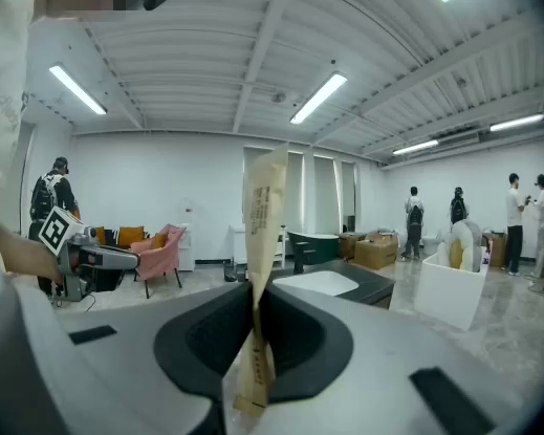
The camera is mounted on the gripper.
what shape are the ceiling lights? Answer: long, straight bars
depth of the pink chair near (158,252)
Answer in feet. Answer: About 5.7 feet
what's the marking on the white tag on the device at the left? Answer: It has a black and white square marker pattern, like a fiducial tag.
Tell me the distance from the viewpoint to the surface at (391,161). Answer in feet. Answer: About 14.3 feet
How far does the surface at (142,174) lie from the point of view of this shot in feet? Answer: About 8.1 feet
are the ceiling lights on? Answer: Yes, the ceiling lights are lit.
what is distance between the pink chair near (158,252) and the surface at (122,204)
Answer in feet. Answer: About 5.9 feet
